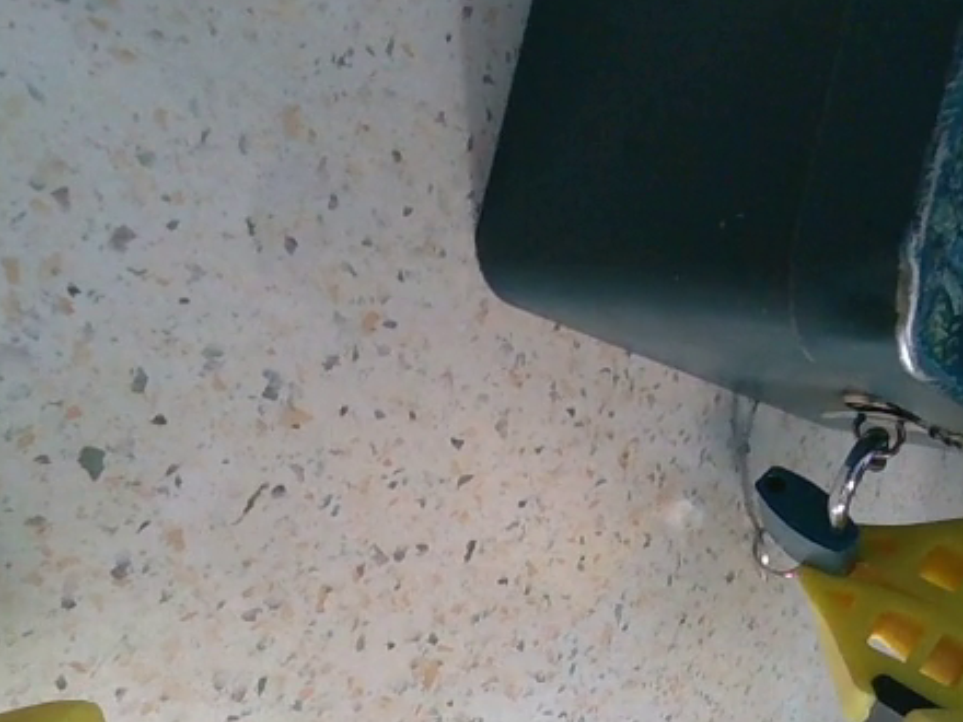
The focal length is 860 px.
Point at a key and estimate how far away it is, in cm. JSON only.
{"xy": [791, 502], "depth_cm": 19.0}
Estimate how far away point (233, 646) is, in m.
0.129
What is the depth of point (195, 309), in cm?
11.5
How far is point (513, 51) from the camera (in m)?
0.146
